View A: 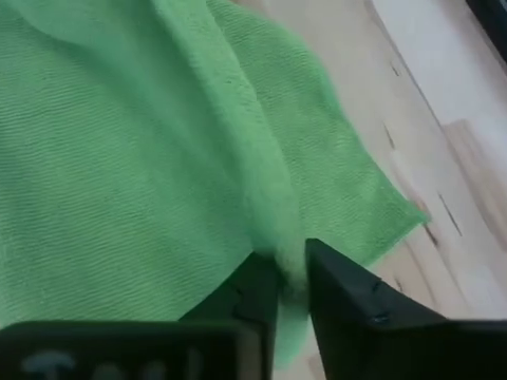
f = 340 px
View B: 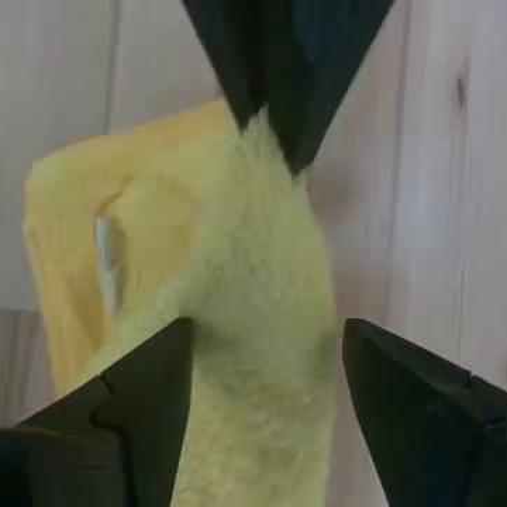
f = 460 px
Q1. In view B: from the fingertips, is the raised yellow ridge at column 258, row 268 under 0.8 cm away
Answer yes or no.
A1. No.

